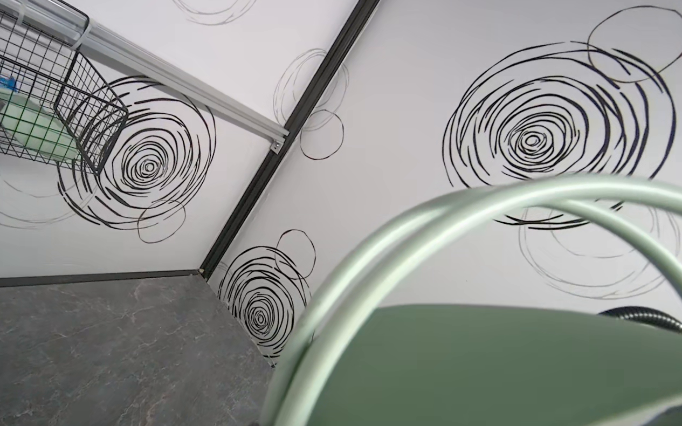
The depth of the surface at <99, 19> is 18.3 in.
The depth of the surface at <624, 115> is 27.2 in.
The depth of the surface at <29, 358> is 17.6 in.
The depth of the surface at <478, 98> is 30.6 in.
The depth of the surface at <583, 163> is 27.6 in.
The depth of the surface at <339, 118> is 35.0 in.
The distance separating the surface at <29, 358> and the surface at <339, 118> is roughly 29.5 in.
